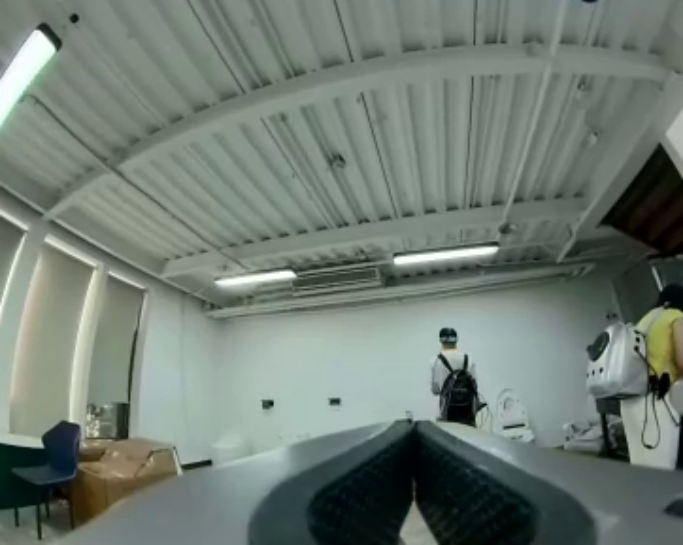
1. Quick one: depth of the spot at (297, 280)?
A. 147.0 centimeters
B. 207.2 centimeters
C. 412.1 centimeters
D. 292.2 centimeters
C.
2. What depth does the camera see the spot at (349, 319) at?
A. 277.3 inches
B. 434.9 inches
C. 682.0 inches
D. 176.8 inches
D.
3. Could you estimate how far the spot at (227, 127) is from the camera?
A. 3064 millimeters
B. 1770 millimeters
B.
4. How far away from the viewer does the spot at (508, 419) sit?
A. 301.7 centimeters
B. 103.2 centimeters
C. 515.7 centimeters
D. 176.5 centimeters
A.
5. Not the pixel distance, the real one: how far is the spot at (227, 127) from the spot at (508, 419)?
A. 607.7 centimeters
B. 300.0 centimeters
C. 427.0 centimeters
C.
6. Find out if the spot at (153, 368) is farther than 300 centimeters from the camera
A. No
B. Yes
B.
